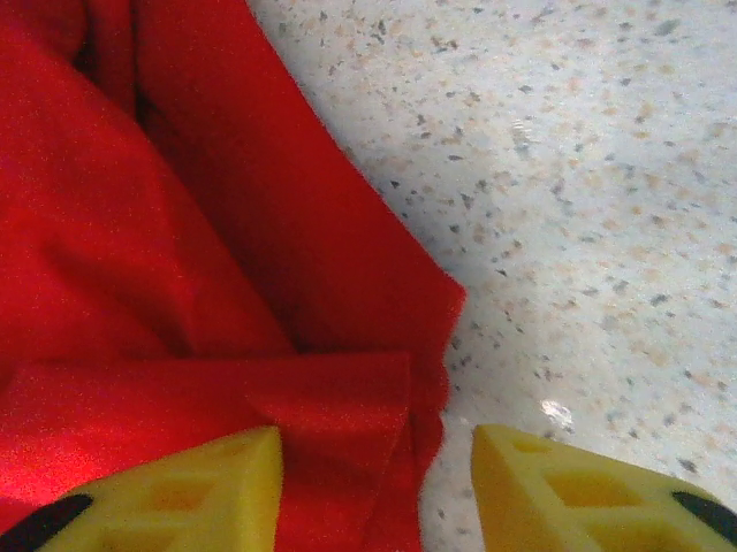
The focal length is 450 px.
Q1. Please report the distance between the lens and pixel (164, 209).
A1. 9.8 cm

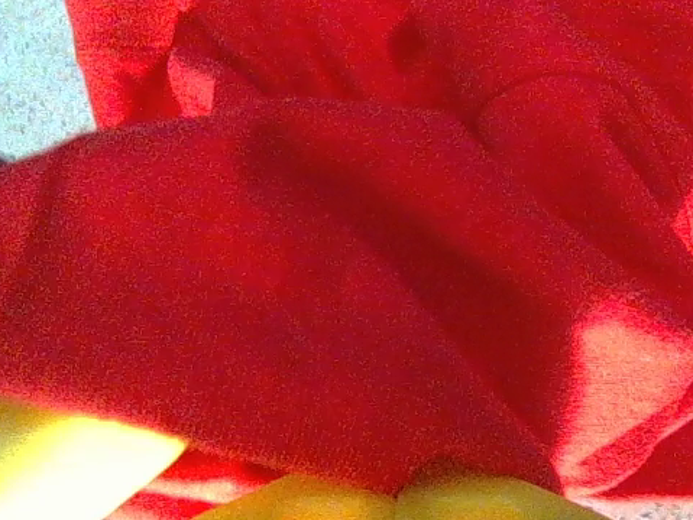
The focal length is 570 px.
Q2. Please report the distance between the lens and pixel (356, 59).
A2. 18.7 cm

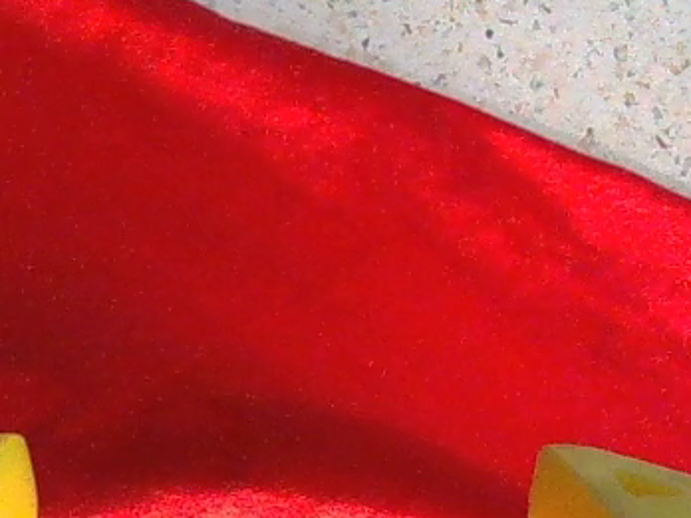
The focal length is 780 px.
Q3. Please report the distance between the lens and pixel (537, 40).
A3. 18.2 cm

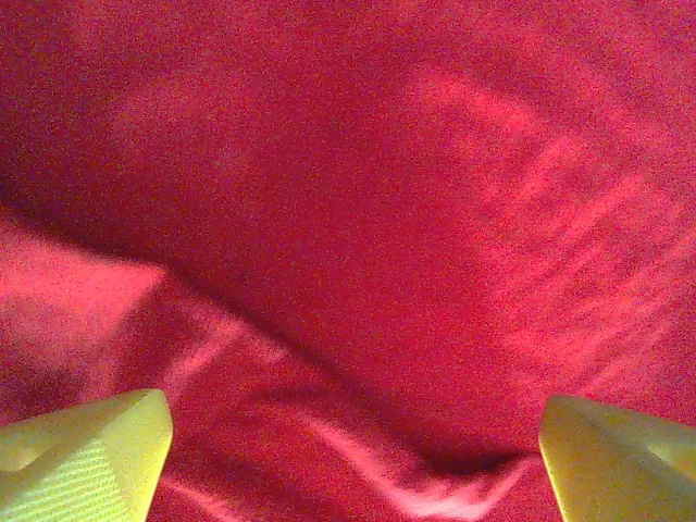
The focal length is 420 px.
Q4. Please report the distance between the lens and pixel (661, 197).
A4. 18.4 cm

